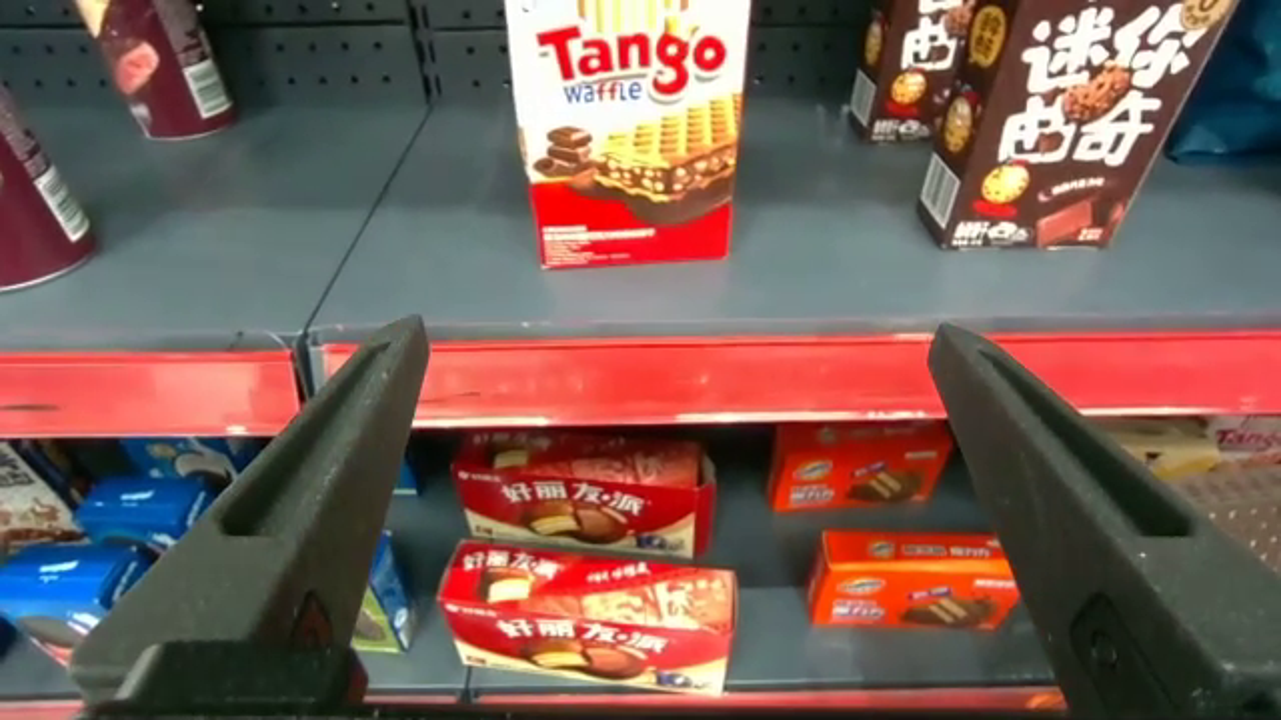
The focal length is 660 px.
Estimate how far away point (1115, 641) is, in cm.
7.6
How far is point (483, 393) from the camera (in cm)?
31.6
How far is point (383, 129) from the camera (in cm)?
47.9
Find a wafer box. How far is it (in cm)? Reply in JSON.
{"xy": [625, 131], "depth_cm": 30.6}
